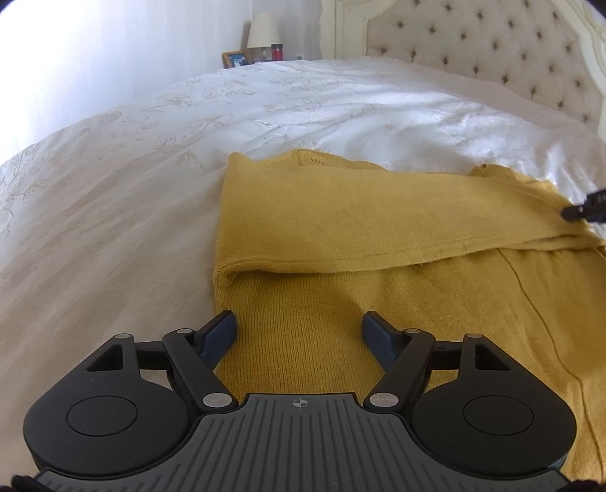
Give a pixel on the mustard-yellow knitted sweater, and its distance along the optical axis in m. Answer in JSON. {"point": [311, 303], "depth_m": 0.153}
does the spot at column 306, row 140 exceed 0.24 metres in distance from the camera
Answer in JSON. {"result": true}
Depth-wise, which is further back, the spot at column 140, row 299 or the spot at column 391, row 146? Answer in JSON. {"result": "spot at column 391, row 146"}
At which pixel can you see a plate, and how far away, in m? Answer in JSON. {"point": null, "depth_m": null}
